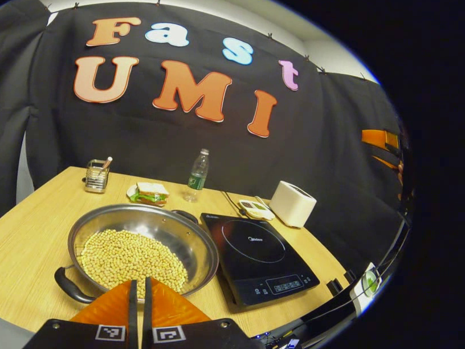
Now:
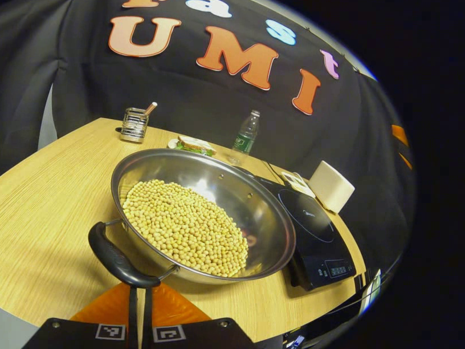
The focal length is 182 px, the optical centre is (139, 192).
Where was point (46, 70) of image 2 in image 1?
[19, 117]
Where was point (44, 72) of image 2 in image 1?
[17, 119]
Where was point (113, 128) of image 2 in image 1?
[79, 178]
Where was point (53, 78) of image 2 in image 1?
[25, 126]
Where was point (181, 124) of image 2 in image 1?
[141, 167]
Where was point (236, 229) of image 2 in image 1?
[177, 262]
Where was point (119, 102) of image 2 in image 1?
[85, 150]
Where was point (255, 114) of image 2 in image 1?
[204, 152]
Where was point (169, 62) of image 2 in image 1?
[128, 107]
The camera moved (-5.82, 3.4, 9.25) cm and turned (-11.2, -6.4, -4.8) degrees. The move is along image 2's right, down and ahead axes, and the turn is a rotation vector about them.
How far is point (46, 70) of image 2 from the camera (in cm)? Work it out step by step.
Match in image 1: (19, 117)
Lens distortion: too large to triangulate
Depth by eye: about 55.1 cm
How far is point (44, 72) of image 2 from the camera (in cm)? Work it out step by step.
Match in image 1: (17, 119)
Lens distortion: too large to triangulate
Depth by eye: about 54.8 cm
